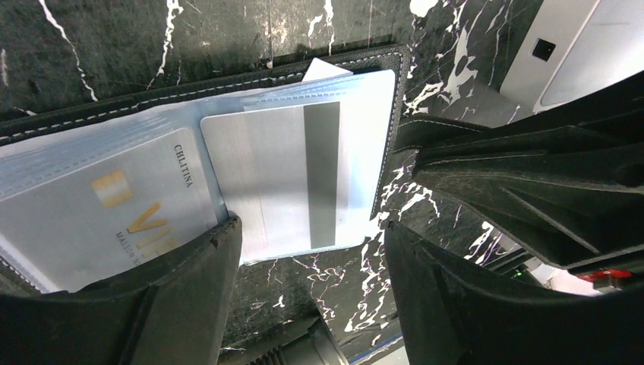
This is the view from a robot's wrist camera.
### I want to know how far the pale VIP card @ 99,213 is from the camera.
The distance between the lens and the pale VIP card @ 99,213 is 0.108 meters.

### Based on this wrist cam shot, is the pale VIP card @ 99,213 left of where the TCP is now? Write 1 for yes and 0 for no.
1

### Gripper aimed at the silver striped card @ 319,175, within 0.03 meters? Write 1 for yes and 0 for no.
1

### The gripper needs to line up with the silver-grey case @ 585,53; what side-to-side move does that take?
The lateral offset of the silver-grey case @ 585,53 from the gripper fingertips is 0.134 meters to the right.

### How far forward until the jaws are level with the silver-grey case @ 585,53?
Measured along the approach axis, the fingertips are short of the silver-grey case @ 585,53 by 0.069 meters.

